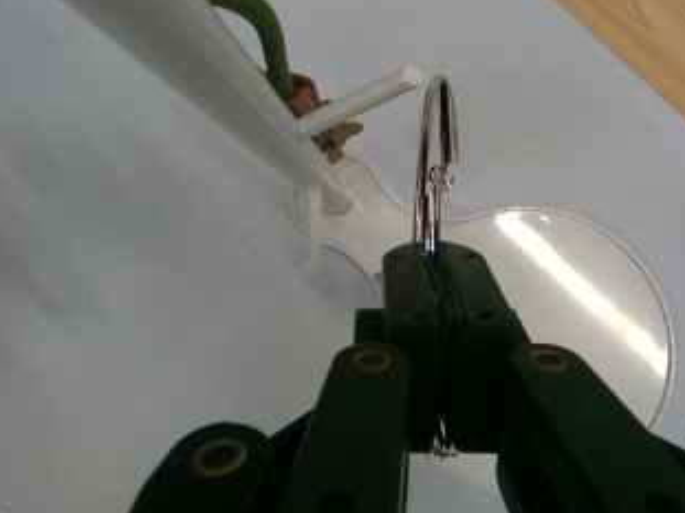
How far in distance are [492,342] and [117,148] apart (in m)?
0.332

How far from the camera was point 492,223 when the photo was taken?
0.286 meters

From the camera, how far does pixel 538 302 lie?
0.276m

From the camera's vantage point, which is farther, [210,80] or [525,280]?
[525,280]

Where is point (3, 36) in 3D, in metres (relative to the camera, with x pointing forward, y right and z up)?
(0.365, -0.241, 0.158)

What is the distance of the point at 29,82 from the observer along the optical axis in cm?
35.9

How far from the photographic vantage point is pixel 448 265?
0.359 feet

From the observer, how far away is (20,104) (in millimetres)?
359

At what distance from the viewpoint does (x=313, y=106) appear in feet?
0.607

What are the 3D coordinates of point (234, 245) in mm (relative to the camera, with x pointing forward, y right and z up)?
(324, -70, 7)

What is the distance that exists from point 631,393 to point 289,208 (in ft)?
0.777

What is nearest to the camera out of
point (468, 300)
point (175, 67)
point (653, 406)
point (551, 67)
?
point (468, 300)

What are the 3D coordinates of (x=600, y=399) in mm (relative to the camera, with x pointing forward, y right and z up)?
(60, 34, -19)

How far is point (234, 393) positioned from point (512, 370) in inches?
10.80

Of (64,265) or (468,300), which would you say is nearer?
(468,300)

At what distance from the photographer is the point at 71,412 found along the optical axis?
1.108 feet

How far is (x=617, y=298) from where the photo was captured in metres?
0.270

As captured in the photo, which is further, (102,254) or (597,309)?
(102,254)

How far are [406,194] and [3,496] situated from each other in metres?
0.335

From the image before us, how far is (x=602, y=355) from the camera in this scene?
0.267 m

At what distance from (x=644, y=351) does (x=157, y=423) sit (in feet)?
1.012

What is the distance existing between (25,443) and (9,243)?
0.449 ft

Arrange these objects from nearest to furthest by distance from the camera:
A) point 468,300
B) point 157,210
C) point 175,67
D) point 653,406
point 468,300 < point 175,67 < point 653,406 < point 157,210
